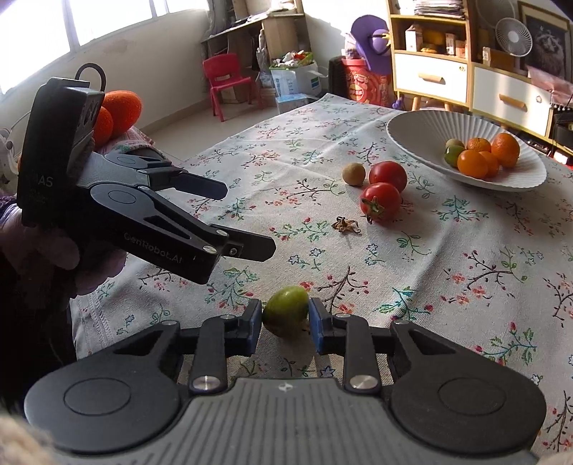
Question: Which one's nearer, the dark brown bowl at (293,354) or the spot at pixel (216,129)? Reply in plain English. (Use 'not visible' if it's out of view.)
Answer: not visible

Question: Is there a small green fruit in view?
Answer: yes

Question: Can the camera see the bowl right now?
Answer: yes

